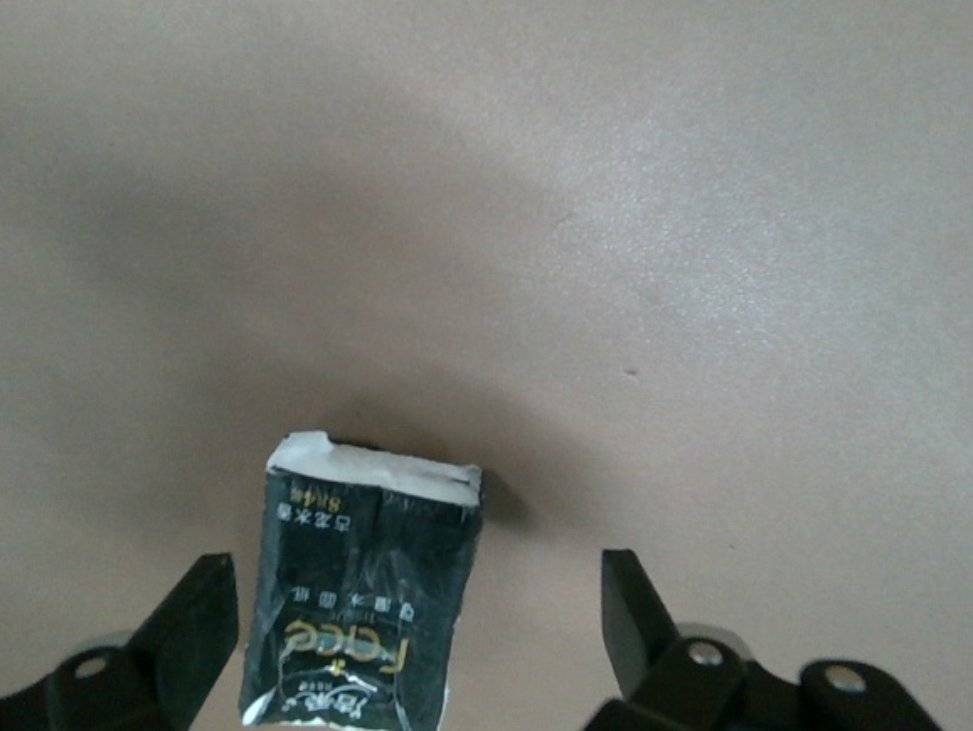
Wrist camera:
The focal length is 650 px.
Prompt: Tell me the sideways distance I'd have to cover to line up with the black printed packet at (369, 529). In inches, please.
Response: left: 0.4 in

